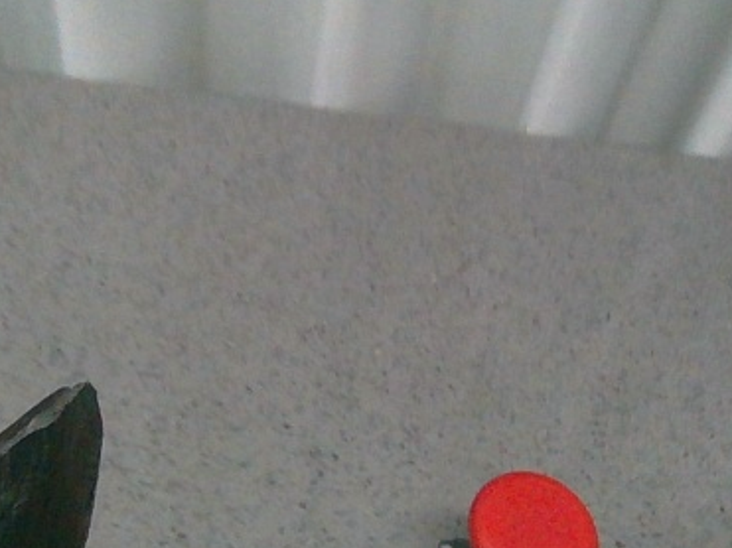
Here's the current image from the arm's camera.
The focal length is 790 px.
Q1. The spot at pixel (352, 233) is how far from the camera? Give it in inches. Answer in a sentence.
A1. The spot at pixel (352, 233) appears at a camera distance of 17.2 in.

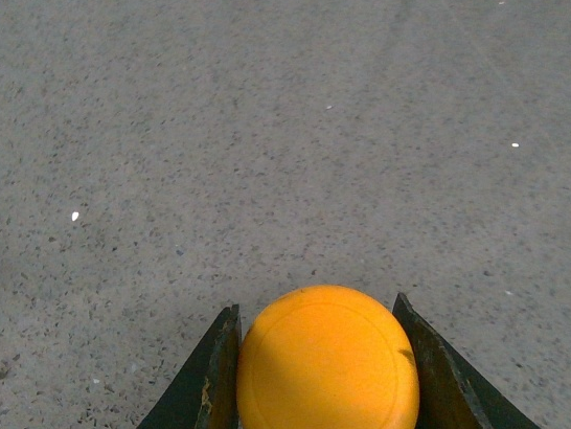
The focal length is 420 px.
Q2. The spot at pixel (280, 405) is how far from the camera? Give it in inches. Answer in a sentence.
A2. The spot at pixel (280, 405) appears at a camera distance of 3.0 in.

